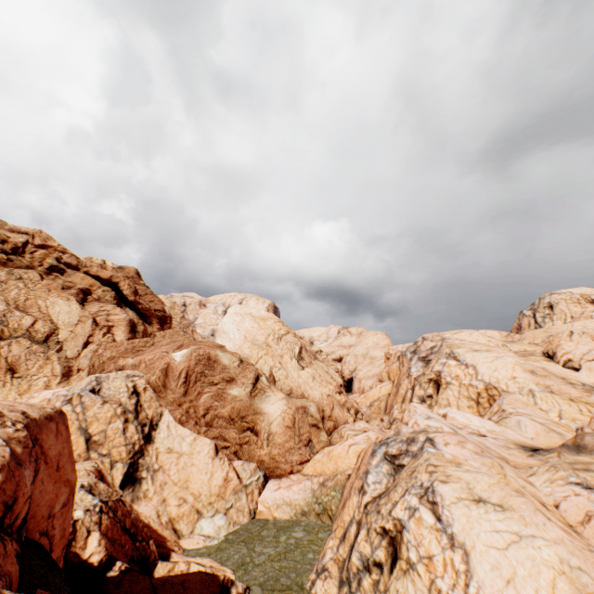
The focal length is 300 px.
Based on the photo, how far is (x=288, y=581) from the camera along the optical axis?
15.5m

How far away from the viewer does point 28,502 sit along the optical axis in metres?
5.73

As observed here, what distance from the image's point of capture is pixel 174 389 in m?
27.3

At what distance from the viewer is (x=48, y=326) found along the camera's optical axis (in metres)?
31.0

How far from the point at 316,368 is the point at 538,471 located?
87.1 feet

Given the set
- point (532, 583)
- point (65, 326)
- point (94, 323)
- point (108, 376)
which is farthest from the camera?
point (94, 323)

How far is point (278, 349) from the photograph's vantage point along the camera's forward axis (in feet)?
125

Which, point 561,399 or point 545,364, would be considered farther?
point 545,364

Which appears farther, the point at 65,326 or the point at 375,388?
the point at 375,388

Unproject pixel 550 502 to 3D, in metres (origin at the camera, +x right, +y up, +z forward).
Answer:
(11.07, -8.97, 12.95)

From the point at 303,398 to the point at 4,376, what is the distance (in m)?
28.0

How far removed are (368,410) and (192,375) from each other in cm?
3359

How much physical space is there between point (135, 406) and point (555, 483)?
2776cm

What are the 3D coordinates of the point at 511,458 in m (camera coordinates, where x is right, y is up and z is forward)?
(12.99, -9.73, 17.95)

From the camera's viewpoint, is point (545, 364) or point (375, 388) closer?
point (545, 364)

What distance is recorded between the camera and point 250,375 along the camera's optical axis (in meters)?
29.9

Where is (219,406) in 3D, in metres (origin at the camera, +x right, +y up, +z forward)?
(-7.14, -10.14, 27.38)

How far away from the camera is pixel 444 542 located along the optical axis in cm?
1098

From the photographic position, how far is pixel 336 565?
47.4 ft

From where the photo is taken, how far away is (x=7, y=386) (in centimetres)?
2584

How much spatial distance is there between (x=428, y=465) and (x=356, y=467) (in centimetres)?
938

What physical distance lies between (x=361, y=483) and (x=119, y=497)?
1313 centimetres

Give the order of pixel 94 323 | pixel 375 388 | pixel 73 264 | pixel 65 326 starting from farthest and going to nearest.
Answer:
1. pixel 375 388
2. pixel 73 264
3. pixel 94 323
4. pixel 65 326
